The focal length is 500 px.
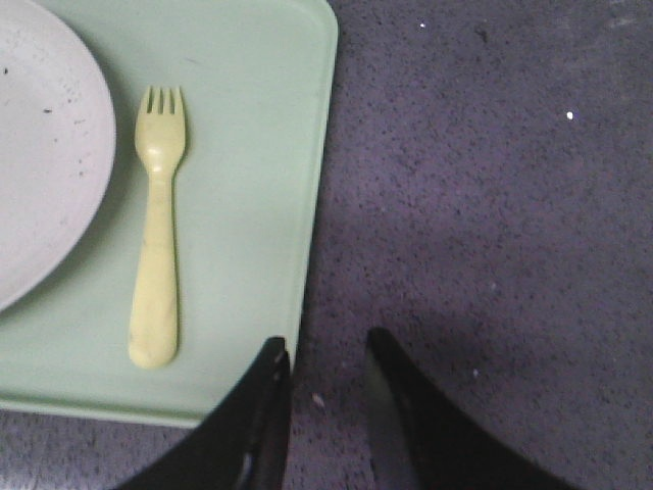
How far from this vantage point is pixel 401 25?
0.330 meters

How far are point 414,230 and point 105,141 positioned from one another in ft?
0.567

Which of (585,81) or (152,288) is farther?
(585,81)

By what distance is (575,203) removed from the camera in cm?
31.1

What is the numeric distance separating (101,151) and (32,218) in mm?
48

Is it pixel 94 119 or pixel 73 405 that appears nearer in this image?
pixel 73 405

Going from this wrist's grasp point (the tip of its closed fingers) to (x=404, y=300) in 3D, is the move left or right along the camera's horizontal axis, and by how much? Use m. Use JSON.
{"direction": "right", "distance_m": 0.042}

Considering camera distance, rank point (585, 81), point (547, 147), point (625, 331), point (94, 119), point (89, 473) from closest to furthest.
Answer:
point (89, 473) → point (94, 119) → point (625, 331) → point (547, 147) → point (585, 81)

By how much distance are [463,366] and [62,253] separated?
208mm

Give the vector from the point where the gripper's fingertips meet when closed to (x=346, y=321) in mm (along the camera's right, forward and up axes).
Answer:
(9, 151, -15)

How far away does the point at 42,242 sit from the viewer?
0.250 meters

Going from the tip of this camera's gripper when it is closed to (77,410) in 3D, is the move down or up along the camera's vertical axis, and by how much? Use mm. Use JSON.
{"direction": "down", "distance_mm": 48}

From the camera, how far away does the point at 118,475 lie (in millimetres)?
231

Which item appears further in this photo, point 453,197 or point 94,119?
point 453,197

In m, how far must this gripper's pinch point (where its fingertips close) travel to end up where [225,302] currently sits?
0.151

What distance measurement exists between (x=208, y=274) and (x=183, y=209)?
38 millimetres

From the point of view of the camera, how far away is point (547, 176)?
1.029 feet

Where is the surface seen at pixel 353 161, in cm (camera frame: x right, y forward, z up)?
(1.8, 29.6, 4.2)

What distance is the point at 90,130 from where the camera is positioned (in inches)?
10.61

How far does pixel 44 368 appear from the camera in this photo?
0.236m

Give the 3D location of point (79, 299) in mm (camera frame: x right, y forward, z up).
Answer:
(-120, 248, -33)

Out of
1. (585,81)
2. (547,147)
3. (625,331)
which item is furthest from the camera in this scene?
(585,81)

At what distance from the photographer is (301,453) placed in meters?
0.245

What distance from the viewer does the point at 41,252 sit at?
0.796ft

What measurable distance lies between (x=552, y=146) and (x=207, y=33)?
8.85 inches

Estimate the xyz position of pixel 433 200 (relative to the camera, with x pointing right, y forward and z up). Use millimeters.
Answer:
(65, 296, 19)

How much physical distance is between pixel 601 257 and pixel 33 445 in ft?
1.039
